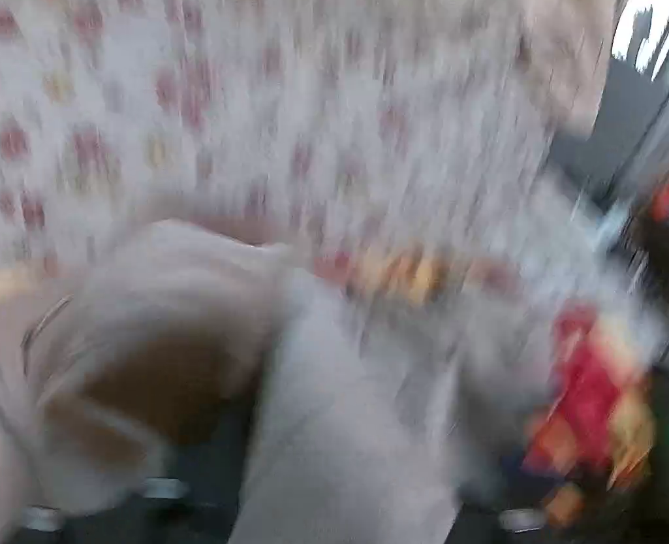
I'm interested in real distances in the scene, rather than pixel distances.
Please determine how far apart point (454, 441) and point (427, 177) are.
328 mm

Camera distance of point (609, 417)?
362 mm

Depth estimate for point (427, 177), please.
491 mm

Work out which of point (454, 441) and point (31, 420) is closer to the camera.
point (31, 420)

